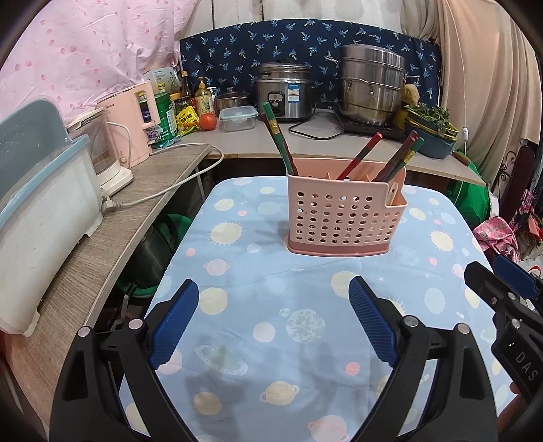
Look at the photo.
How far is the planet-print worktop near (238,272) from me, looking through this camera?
12.8 inches

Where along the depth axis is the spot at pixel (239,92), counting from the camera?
35.8 inches

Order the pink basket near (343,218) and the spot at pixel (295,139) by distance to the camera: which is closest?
the pink basket near (343,218)

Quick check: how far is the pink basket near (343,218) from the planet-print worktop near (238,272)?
7.2 inches

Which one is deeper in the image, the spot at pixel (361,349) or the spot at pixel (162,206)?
the spot at pixel (162,206)

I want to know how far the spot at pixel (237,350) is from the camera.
9.1 inches

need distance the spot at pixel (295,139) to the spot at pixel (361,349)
24.7 inches

